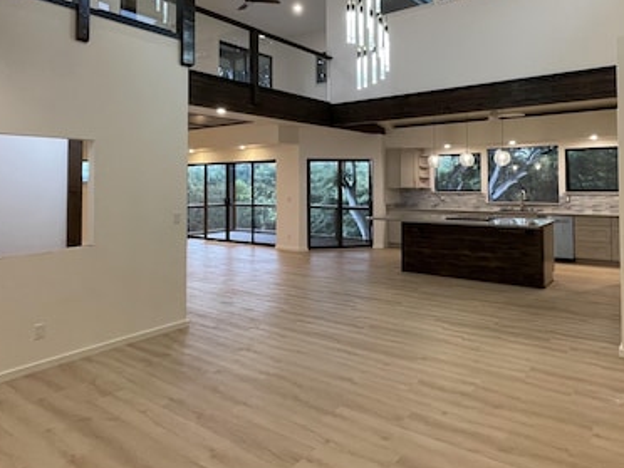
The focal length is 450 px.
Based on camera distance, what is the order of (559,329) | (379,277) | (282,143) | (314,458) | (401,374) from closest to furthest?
(314,458), (401,374), (559,329), (379,277), (282,143)

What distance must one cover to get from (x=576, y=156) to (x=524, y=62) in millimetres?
2985

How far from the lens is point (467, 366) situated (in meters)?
3.71

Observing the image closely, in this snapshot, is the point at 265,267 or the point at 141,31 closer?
the point at 141,31

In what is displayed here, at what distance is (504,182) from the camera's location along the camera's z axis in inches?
362

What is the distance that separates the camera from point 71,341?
4447mm

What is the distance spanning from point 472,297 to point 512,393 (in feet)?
8.92

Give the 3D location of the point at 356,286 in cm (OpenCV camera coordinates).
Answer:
(73, 74, 685)

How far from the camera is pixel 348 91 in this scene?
325 inches

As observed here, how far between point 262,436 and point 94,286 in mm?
2437

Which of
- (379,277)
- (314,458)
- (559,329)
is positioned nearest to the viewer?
(314,458)

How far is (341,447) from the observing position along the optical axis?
2.78 metres

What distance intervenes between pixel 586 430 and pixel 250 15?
11.0m

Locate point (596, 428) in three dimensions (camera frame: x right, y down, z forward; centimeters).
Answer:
(176, 118, 271)

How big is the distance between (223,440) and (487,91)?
5.92 metres

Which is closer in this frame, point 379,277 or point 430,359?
point 430,359

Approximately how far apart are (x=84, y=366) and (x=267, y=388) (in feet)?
5.61

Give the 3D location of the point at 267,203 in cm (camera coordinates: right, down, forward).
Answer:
(-104, -85, 1175)

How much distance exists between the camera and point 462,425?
9.47 ft

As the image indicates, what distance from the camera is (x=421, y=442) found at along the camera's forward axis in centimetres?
275

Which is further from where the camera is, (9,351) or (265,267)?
(265,267)

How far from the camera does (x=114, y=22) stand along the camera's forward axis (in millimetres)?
4362

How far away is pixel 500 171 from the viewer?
923 centimetres
